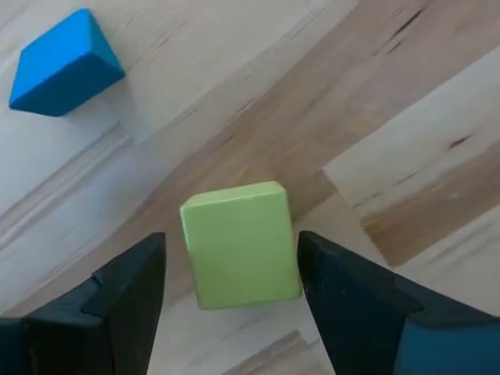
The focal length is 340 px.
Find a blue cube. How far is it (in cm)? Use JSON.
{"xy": [70, 68], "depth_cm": 9.6}
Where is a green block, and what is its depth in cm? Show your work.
Pixel: (236, 219)
Edges: (189, 255), (293, 237)
Size in the image = √((293 - 189)² + (255 - 237)²) = 106 px
Actual size ≈ 2.9 cm
Distance from the camera = focal length · actual size / size in the image = 340 · 2.9 / 106 = 9.3 cm
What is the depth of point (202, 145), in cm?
12.0
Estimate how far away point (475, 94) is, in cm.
10.8
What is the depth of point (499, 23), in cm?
10.5
